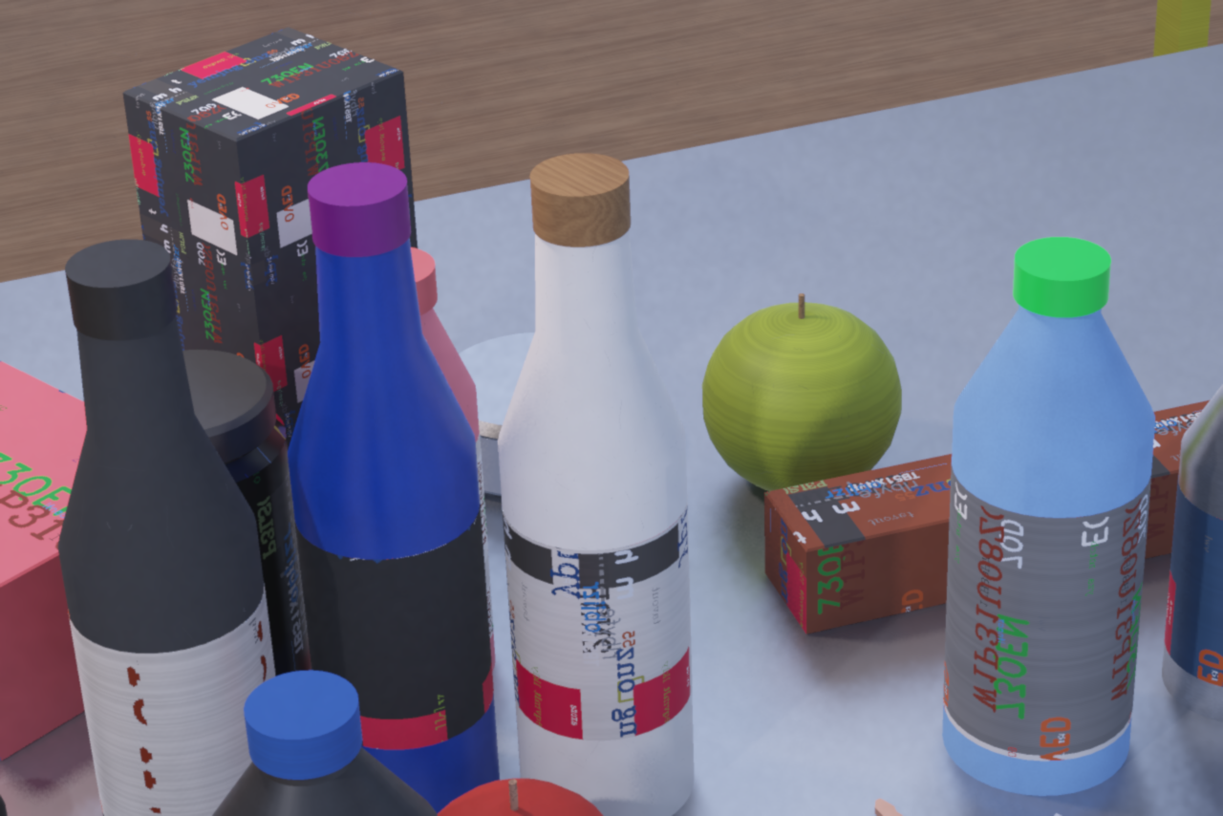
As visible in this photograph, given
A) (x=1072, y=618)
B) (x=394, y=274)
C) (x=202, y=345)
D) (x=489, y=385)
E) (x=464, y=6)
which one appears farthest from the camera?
(x=464, y=6)

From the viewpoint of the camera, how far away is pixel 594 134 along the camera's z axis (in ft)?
10.371

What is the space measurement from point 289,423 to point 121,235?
2080 mm

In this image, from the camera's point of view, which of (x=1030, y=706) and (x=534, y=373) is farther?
(x=1030, y=706)

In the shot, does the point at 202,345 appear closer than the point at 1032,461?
No

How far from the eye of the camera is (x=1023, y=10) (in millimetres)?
3441

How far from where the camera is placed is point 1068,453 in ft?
2.753

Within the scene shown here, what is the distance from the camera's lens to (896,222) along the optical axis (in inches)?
50.37

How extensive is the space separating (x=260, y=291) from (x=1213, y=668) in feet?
1.165

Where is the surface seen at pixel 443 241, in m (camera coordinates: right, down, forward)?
(-0.080, -0.080, 1.279)

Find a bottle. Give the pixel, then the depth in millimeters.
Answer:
(1047, 537), 853 millimeters

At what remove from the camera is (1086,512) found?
2.784 ft

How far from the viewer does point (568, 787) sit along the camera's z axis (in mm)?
889

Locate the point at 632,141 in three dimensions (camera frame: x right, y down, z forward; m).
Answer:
(0.024, -0.313, 3.139)

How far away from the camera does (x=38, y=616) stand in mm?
933

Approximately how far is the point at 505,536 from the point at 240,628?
97 mm

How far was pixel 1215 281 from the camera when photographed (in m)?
1.217

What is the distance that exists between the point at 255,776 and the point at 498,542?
1.162 feet
